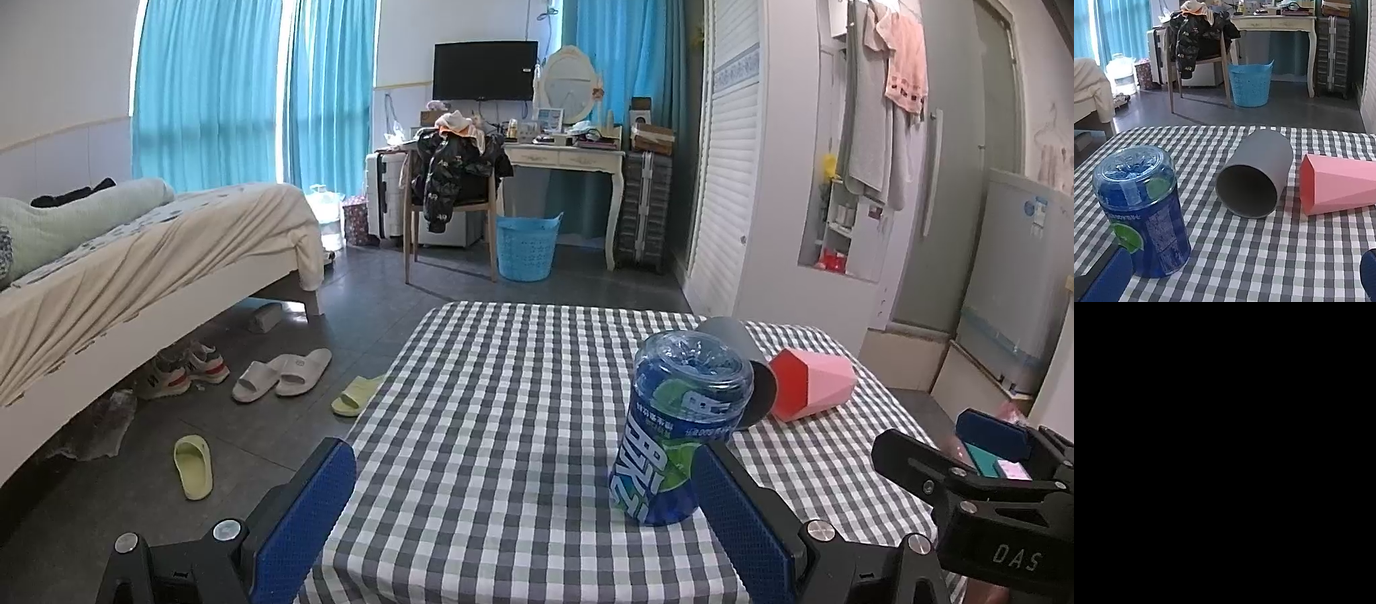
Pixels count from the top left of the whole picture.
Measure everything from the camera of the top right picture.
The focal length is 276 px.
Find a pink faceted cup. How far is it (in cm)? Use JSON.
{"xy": [1343, 184], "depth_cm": 27.8}
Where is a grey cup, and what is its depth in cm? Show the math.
Location: (1254, 179)
Opposite edges: (1235, 214), (1275, 130)
Apparent size = √((1275 - 1235)² + (214 - 130)²) = 93 px
True size ≈ 11.5 cm
Depth = focal length · true size / apparent size = 276 · 11.5 / 93 = 34.1 cm
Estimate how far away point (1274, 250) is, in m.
0.265
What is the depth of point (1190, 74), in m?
1.768
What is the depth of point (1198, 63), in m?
1.834
